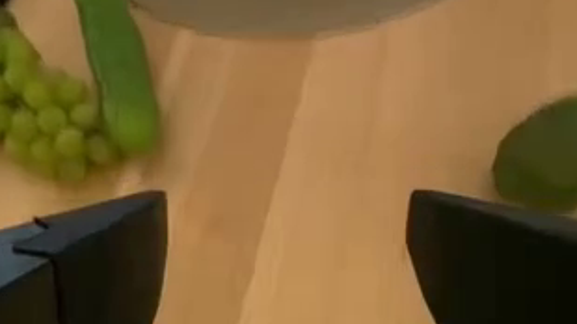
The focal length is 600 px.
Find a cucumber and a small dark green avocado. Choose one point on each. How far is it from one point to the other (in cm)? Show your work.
Cucumber: at (118, 58), depth ≈ 37.8 cm
Small dark green avocado: at (572, 146), depth ≈ 29.4 cm
Gap in the image plane ≈ 24.4 cm
Depth gap = 37.8 − 29.4 = 8.4 cm
Total distance = √(gap in the image plane² + depth gap²) = √(24.4² + 8.4²) = 25.8 cm
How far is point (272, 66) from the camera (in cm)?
40.1
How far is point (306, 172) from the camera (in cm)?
35.4
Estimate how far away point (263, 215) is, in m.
0.34
